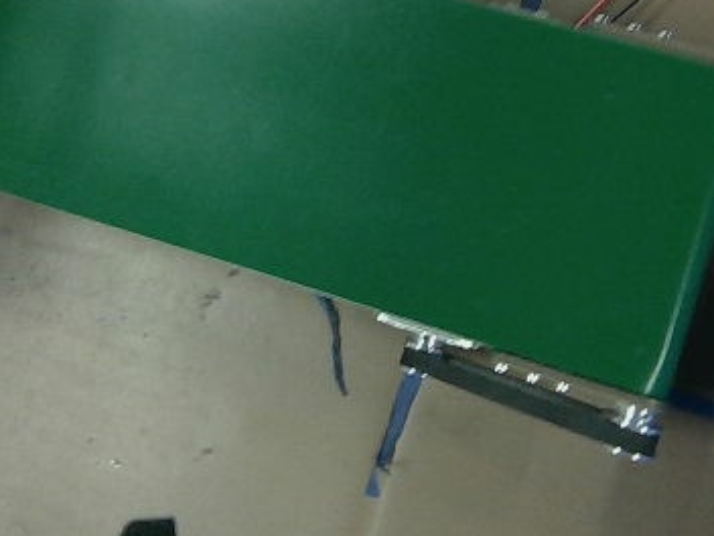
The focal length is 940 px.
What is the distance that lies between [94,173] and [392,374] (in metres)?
0.183

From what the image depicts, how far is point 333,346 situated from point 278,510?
3.68 inches

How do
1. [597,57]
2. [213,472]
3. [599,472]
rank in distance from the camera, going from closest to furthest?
[597,57] < [599,472] < [213,472]

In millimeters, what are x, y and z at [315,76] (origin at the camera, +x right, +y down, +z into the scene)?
(-19, -89, 432)

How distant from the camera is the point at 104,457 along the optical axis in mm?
535

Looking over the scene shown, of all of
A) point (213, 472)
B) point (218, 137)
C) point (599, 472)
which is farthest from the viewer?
point (213, 472)

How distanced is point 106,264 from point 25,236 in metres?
0.051

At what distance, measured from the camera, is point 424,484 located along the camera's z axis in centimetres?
50.4

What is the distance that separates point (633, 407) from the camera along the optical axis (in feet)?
1.356

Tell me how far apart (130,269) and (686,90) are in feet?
1.004

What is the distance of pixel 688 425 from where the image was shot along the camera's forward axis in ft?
1.568

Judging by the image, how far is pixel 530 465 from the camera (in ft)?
1.619

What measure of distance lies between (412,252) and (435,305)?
26mm

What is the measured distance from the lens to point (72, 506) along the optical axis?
0.540 metres

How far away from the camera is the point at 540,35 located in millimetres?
411

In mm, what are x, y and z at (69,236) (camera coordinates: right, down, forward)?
(-160, -18, 533)

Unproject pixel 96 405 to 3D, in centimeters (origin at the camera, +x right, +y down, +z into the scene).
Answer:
(-14.4, 7.5, 53.5)

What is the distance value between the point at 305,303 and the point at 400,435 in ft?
0.282

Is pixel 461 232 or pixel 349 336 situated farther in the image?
pixel 349 336

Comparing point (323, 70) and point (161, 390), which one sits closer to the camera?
point (323, 70)

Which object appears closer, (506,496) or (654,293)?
(654,293)

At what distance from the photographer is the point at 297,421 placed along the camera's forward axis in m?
0.515

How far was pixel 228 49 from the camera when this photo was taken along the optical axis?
439mm
